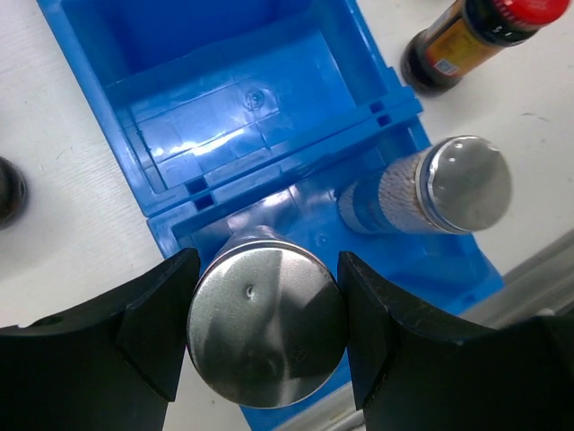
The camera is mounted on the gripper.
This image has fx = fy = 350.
> Does the silver-capped shaker at <267, 328> measure less than 0.9 inches from side to side? Return a boolean.
False
> From this vantage point, how far off is the silver-capped shaker at <267, 328>? Round it. Tell me briefly.
The depth is 5 inches.
